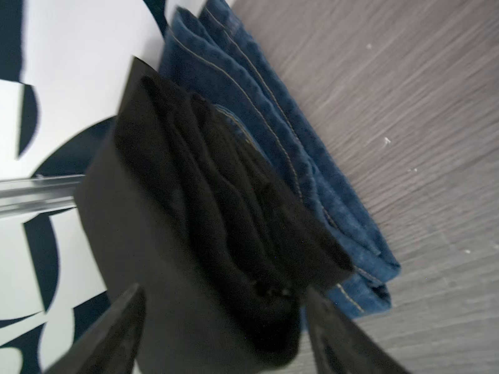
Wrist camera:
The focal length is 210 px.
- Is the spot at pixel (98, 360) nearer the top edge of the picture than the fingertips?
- No.
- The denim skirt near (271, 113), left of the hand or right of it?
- Right.
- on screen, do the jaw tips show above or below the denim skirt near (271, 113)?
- Below.
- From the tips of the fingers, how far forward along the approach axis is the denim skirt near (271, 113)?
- ~9cm.
